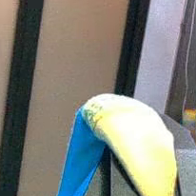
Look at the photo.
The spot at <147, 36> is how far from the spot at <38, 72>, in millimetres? ~382 mm
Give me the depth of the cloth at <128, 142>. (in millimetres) ~78 mm
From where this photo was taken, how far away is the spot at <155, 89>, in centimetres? ~124.1 cm
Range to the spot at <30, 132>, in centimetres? ~94.8 cm
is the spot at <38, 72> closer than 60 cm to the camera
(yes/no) No
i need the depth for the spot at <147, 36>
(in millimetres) ~1145 mm
